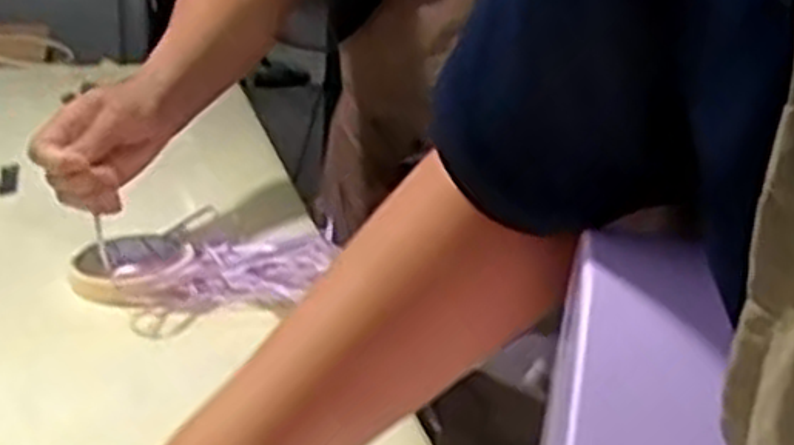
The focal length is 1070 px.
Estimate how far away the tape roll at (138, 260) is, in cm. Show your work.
Endpoints: (70, 262), (185, 254)
True span ≈ 8.3 cm
Apparent span = √((185 - 70)² + (262 - 254)²) = 115 px
Distance = focal length · true span / apparent span = 1070 · 8.3 / 115 = 77.2 cm
